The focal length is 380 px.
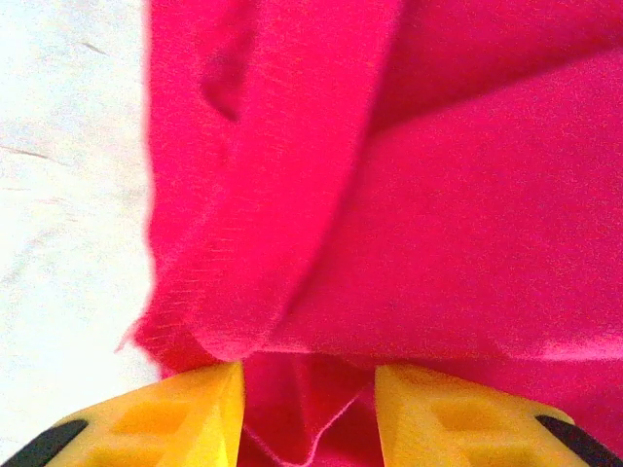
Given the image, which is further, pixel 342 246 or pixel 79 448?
pixel 342 246

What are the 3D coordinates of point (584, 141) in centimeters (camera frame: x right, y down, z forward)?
(5.1, -1.7, 7.0)

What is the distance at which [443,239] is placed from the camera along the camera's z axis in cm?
7.4

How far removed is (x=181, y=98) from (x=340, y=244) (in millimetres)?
54

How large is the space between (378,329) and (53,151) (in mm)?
111

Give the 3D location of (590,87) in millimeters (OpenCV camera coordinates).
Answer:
(53, -27, 70)

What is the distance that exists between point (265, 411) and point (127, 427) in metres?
0.04

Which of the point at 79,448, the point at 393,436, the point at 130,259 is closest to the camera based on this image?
the point at 79,448

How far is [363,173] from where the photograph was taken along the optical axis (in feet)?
0.26

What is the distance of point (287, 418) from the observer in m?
0.10

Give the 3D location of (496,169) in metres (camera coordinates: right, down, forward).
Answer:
(0.037, -0.012, 0.073)

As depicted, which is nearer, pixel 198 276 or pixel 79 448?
pixel 79 448

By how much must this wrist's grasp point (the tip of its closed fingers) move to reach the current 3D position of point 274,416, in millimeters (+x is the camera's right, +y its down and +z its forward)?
(-9, 14, 9)

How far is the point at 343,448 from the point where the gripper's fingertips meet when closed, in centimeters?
3.0

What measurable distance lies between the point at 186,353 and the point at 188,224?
1.39 inches

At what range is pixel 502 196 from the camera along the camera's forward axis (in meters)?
0.07

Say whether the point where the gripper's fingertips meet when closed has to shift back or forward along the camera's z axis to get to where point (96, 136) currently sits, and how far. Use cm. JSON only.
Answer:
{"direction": "forward", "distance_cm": 1.9}

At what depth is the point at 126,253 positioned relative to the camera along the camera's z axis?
0.12 m

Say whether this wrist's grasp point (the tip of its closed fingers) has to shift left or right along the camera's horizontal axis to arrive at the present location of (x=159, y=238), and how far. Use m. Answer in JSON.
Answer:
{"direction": "left", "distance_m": 0.042}

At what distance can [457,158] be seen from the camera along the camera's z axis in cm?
7.5

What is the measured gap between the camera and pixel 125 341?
0.452ft

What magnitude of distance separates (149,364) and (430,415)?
109 mm

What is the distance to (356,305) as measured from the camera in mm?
78

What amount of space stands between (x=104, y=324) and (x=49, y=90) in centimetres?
7.9

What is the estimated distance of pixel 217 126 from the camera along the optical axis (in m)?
0.09

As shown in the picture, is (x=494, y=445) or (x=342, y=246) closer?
(x=494, y=445)

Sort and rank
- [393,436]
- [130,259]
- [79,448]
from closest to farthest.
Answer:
[79,448]
[393,436]
[130,259]
